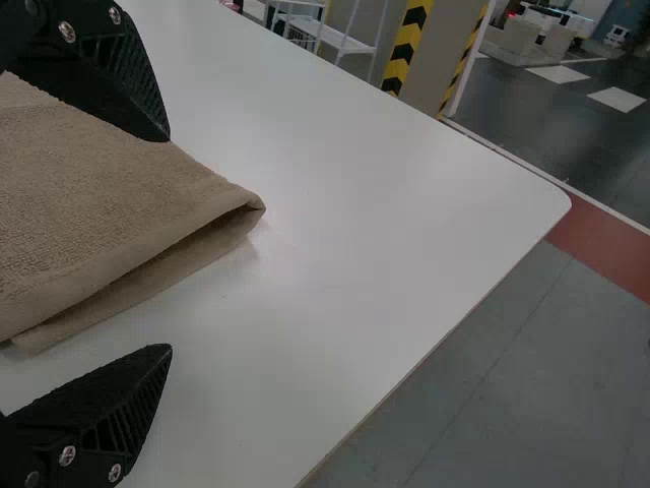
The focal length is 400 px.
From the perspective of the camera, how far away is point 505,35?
5937 millimetres

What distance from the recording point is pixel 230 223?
0.275 meters

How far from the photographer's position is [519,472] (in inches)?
42.17

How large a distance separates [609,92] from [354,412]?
7693mm

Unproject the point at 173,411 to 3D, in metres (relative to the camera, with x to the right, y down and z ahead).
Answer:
(-0.069, 0.075, 0.175)

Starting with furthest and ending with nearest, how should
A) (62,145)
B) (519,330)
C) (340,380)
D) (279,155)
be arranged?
(519,330) > (279,155) > (62,145) > (340,380)

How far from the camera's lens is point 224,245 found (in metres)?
0.260

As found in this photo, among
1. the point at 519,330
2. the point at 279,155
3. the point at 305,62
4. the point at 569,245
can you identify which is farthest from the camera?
the point at 569,245

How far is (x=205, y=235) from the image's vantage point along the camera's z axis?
26.1 cm

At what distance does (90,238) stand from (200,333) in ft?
0.285

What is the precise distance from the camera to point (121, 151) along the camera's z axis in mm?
297

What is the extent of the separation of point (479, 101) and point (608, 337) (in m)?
2.942

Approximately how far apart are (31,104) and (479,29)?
3009mm

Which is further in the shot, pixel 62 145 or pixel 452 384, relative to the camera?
pixel 452 384

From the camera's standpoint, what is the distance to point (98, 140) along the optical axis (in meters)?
0.300

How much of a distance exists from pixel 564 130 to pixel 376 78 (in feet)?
7.993

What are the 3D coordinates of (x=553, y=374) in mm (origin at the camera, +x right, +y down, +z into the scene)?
(766, 457, 1360)

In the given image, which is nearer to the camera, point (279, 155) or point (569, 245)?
point (279, 155)

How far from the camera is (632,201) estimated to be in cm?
282.0

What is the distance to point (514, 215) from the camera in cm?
39.5

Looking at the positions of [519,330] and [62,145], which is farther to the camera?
[519,330]

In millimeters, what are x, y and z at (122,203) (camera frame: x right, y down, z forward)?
(-133, -24, 255)

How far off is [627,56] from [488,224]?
43.355ft
